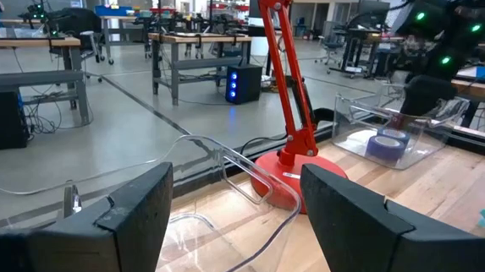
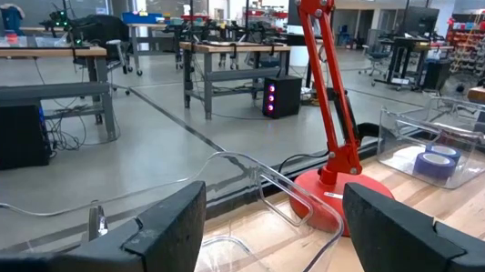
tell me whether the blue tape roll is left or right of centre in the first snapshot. right
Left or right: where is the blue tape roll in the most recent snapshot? right
